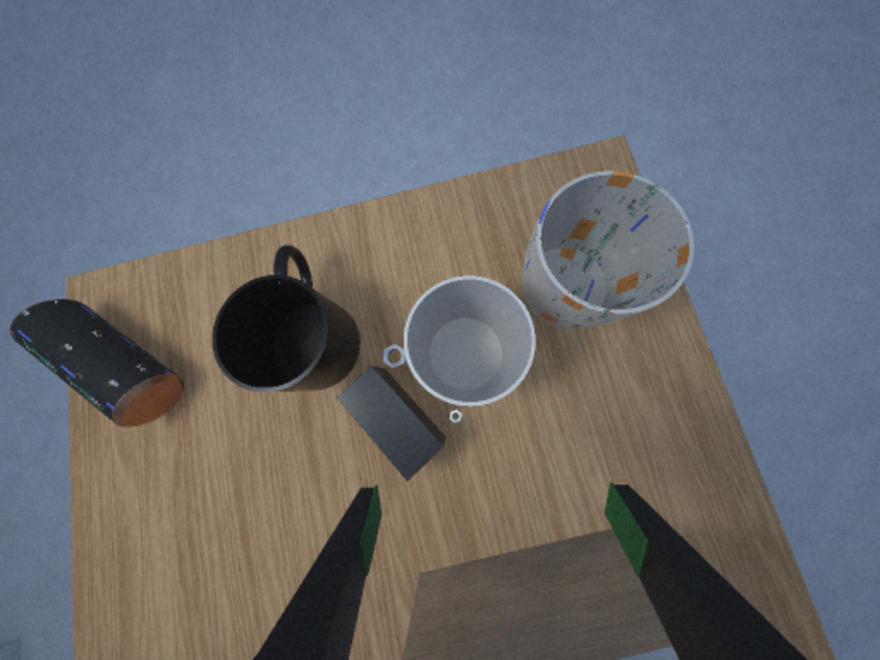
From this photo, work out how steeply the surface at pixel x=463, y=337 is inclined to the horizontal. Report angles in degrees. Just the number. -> 0
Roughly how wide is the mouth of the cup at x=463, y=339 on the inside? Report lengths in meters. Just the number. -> 0.078
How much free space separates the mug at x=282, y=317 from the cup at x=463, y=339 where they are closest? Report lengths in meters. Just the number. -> 0.058
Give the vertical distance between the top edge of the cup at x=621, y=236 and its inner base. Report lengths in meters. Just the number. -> 0.093
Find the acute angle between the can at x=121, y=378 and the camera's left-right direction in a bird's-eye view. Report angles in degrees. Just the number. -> 33
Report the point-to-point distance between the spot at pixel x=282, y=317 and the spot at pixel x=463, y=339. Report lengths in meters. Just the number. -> 0.171
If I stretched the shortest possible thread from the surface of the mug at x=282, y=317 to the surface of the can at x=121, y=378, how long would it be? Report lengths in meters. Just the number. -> 0.076
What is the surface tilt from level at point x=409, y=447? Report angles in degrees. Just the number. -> 0
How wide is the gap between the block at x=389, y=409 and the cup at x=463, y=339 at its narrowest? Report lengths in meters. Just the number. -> 0.024
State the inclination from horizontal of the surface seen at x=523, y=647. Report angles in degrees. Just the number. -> 90
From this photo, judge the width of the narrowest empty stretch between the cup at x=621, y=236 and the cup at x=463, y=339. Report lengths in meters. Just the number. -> 0.022
